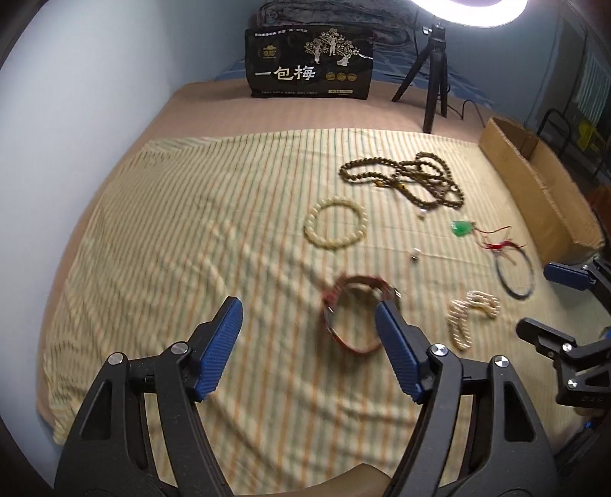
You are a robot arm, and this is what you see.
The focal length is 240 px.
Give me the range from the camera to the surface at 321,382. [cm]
The camera is 14.8 cm from the surface at 321,382.
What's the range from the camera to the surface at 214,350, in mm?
Estimated at 77 mm.
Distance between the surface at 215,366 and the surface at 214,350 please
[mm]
My estimate is 6 mm.
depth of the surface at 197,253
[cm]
About 20.3 cm.
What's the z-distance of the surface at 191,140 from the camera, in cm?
About 30.7 cm from the camera.
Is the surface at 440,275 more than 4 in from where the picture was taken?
yes
